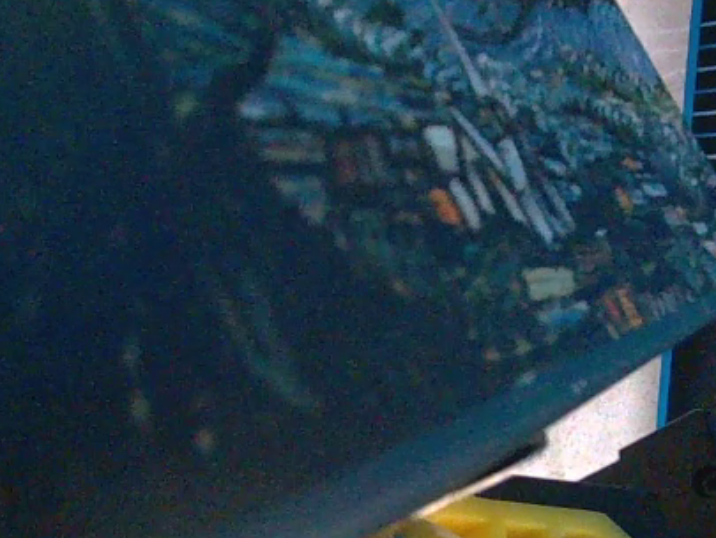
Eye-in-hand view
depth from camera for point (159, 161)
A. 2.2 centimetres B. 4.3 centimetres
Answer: B
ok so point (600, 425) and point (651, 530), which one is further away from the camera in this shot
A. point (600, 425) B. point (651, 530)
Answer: A
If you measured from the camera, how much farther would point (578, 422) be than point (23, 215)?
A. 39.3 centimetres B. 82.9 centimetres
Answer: A
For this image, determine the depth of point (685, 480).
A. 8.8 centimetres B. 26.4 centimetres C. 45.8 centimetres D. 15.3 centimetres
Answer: D
